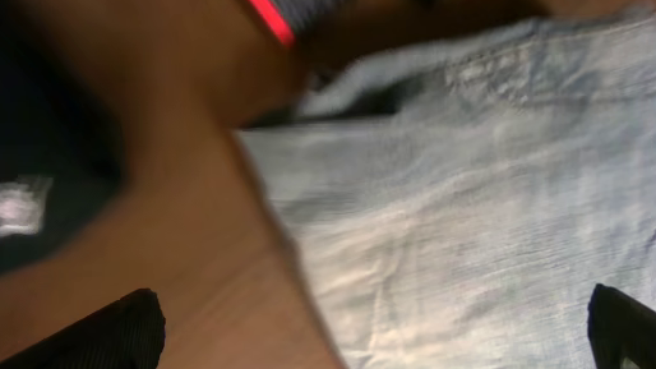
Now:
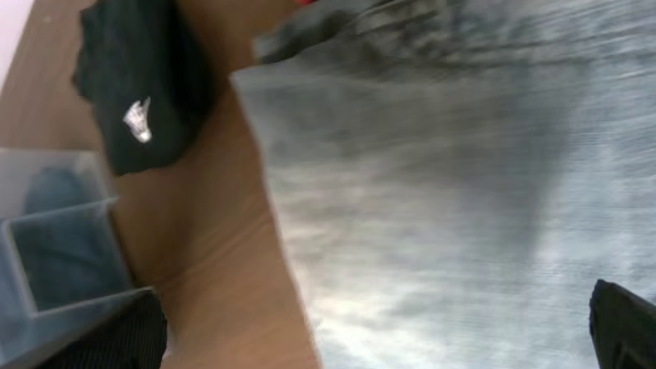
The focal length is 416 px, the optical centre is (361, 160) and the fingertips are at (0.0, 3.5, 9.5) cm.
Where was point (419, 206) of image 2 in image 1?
[476, 221]
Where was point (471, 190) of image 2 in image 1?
[526, 199]
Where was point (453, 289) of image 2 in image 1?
[514, 279]
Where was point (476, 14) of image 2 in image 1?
[552, 67]
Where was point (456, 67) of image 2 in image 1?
[524, 106]
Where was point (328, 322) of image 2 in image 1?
[384, 353]
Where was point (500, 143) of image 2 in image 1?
[552, 161]
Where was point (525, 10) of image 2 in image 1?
[595, 65]
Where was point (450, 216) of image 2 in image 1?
[508, 221]
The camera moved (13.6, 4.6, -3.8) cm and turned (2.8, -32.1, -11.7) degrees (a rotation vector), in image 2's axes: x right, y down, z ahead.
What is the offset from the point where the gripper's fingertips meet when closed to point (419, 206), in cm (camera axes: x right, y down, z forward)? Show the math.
Same point in image 1: (476, 221)
Lens distortion: small
With the camera's turn undone = (476, 221) rotated by (-2.8, 32.1, 11.7) degrees = (789, 335)
Parallax in x = 789 - 419 = 370 px
Pixels from centre = 789 - 361 = 428 px
Depth = (focal length · move right - pixels from centre · move ahead) / parallax = (416 · 13.6 - 428 · (-3.8)) / 370 = (5657.6 - (-1626.4)) / 370 = 7284 / 370 = 19.7 cm
Right of the camera = (x - centre x) · depth / focal length = (419 - 361) · 19.7 / 416 = 2.7 cm
Down from the camera = (y - centre y) · depth / focal length = (206 - 160) · 19.7 / 416 = 2.2 cm
From the fingertips = (right, down, depth) - fingertips = (2.7, 2.2, 19.7) - (0.0, 3.5, 9.5) = (2.7, -1.3, 10.2) cm
Between the fingers? no
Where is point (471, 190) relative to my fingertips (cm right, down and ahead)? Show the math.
Same point in image 1: (526, 199)
Lens distortion: small
With the camera's turn undone = (526, 199) rotated by (-2.8, 32.1, 11.7) degrees = (905, 333)
Parallax in x = 905 - 471 = 434 px
Pixels from centre = 905 - 361 = 544 px
Depth = (focal length · move right - pixels from centre · move ahead) / parallax = (416 · 13.6 - 544 · (-3.8)) / 434 = (5657.6 - (-2067.2)) / 434 = 7724.8 / 434 = 17.8 cm
Right of the camera = (x - centre x) · depth / focal length = (471 - 361) · 17.8 / 416 = 4.7 cm
Down from the camera = (y - centre y) · depth / focal length = (190 - 160) · 17.8 / 416 = 1.3 cm
From the fingertips = (right, down, depth) - fingertips = (4.7, 1.3, 17.8) - (0.0, 3.5, 9.5) = (4.7, -2.2, 8.3) cm
Between the fingers? no
